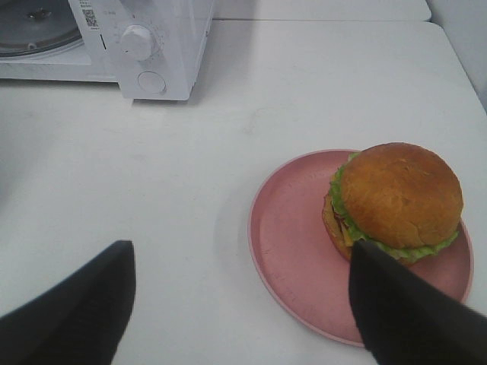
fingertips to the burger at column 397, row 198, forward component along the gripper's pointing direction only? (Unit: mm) Still 181 mm.
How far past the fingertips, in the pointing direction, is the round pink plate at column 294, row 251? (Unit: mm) About 226 mm.
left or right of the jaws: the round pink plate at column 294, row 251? Easy: right.
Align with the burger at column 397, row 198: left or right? That's right.
